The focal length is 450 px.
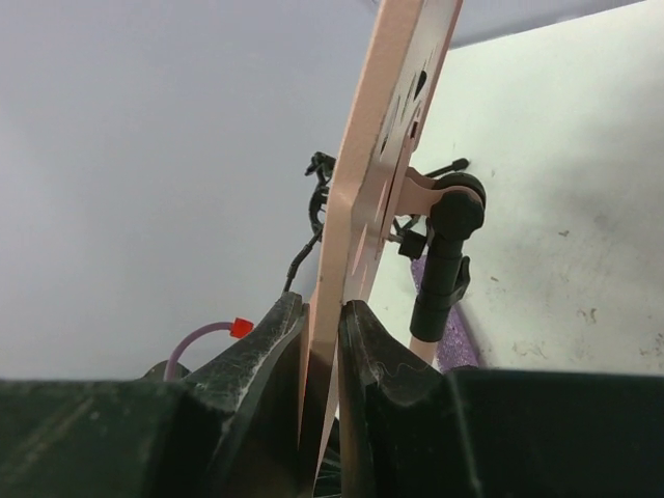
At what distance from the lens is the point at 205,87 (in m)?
0.754

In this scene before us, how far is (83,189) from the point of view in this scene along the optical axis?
72.0 cm

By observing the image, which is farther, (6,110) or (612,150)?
(6,110)

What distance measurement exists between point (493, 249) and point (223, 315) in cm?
52.9

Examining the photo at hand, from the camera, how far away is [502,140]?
0.606 m

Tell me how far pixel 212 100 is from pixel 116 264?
324 mm

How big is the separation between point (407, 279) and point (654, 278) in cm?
32.8

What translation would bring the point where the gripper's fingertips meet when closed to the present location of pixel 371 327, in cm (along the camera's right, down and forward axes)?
(1.3, 0.1, -4.0)

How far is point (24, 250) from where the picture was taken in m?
0.709

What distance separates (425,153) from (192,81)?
406mm

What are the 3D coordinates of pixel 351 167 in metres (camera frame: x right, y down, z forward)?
(0.004, -0.018, 0.102)

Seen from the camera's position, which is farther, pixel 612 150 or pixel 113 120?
pixel 113 120

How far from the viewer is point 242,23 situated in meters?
0.751

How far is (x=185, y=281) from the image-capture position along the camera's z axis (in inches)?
32.23

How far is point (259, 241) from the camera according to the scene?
2.804 feet

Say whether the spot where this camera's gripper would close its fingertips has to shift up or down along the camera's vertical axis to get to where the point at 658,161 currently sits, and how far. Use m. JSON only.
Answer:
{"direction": "up", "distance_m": 0.099}

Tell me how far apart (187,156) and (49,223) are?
0.243 metres

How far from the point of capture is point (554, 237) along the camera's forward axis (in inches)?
18.78

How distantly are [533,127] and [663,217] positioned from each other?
0.720ft

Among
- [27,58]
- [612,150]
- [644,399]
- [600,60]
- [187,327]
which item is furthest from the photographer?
[187,327]

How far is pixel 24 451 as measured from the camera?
0.030 metres

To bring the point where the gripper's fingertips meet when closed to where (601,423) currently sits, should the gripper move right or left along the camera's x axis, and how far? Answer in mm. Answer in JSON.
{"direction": "right", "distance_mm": 23}

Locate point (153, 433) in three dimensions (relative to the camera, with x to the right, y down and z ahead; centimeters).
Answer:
(-1.2, 1.3, 3.1)

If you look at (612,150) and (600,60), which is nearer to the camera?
(612,150)

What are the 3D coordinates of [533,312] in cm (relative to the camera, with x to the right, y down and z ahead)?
(20.8, 6.6, 46.3)

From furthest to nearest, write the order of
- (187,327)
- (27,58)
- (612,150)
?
(187,327)
(27,58)
(612,150)

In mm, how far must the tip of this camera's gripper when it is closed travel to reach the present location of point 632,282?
360
